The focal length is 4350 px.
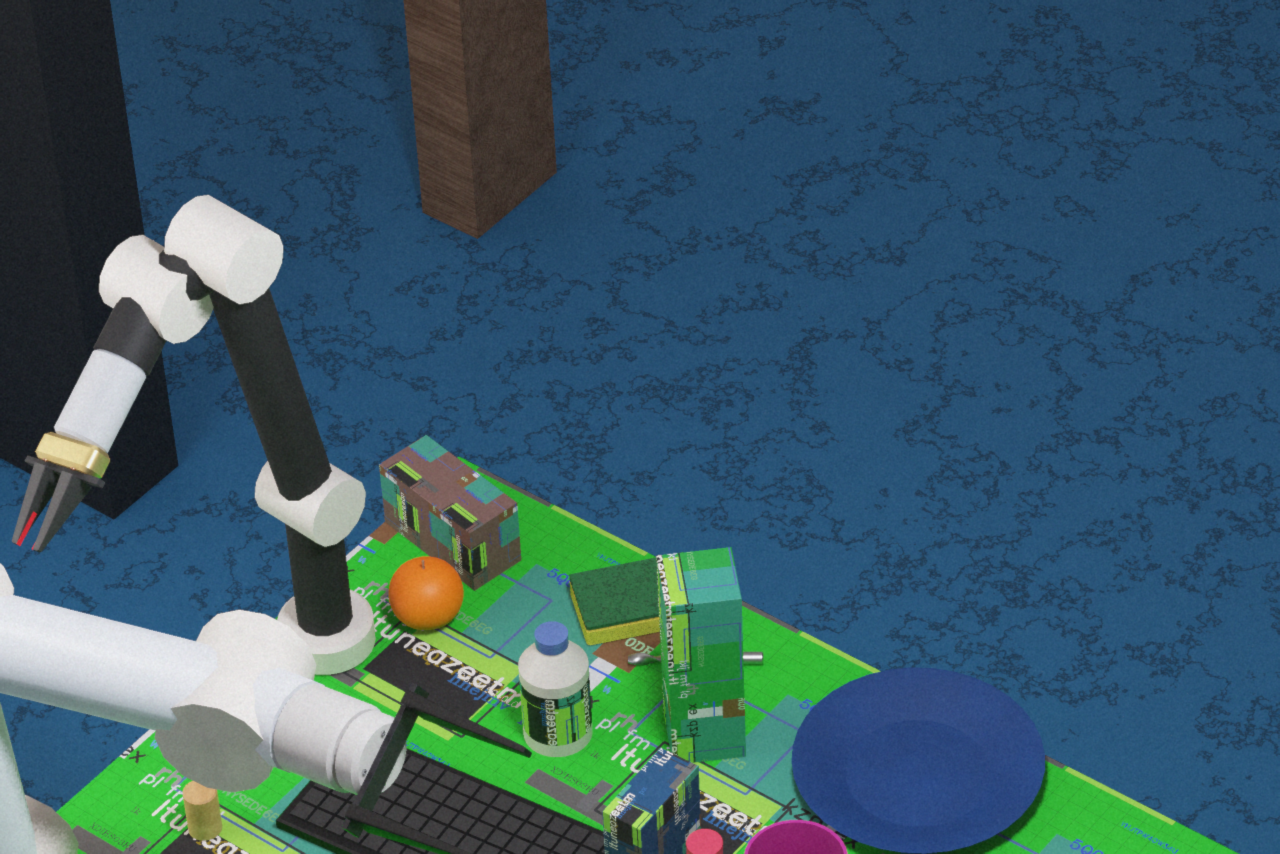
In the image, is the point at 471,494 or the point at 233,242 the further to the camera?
the point at 471,494

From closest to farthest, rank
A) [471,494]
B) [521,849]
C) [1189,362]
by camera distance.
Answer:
[521,849] < [471,494] < [1189,362]

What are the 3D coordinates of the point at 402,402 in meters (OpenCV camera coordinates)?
(-0.293, -0.030, 5.373)

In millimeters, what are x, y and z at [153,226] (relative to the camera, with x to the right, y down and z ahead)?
(-630, -260, 5639)

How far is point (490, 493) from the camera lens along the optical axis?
407.0cm

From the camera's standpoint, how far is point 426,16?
5392mm

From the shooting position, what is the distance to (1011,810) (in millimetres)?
3833

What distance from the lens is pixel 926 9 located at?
233.09 inches

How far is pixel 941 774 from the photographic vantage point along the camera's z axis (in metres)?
3.89

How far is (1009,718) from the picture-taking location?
3.92m

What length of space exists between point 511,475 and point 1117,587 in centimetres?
74.7

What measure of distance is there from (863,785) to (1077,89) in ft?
6.84

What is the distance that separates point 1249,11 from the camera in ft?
19.33

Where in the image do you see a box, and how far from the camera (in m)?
(702, 654), 3.821 m

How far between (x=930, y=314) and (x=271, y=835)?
1.81 meters

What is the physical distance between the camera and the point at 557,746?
12.846 feet

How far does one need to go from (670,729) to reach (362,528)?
1.38m

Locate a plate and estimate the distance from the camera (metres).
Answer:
(918, 760), 3.901 metres
